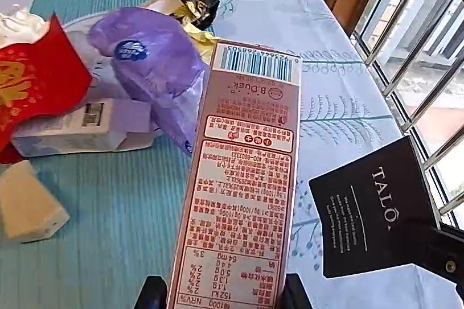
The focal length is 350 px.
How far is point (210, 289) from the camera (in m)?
0.10
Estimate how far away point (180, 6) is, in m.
0.31
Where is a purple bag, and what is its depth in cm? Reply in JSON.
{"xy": [155, 57], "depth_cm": 24.6}
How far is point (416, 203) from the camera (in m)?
0.14
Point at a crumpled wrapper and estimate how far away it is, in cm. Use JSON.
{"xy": [193, 4], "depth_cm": 30.3}
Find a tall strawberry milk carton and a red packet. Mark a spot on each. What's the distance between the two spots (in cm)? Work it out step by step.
Tall strawberry milk carton: at (241, 183), depth ≈ 10.9 cm
Red packet: at (25, 91), depth ≈ 23.3 cm
Gap in the image plane ≈ 17.2 cm
Depth gap = 23.3 - 10.9 = 12.4 cm
Distance = √(gap in the image plane² + depth gap²) = √(17.2² + 12.4²) = 21.2 cm
